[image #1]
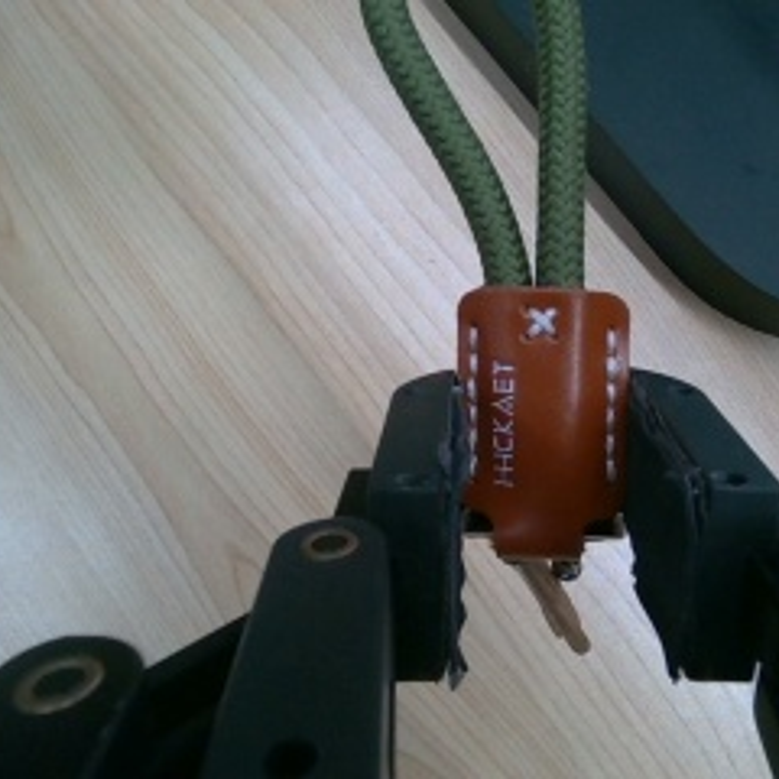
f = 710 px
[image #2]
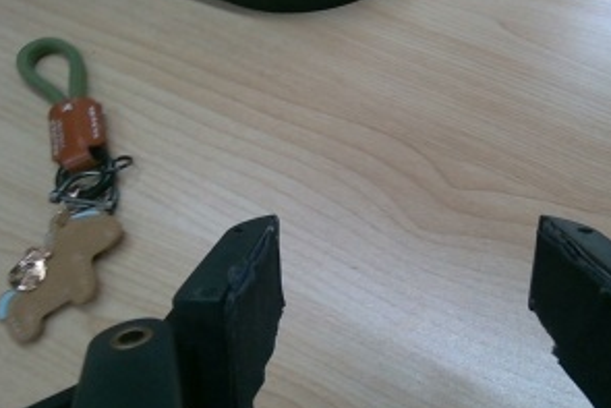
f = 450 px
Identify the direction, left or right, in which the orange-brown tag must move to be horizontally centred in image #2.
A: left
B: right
B
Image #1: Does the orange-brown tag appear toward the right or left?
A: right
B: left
A
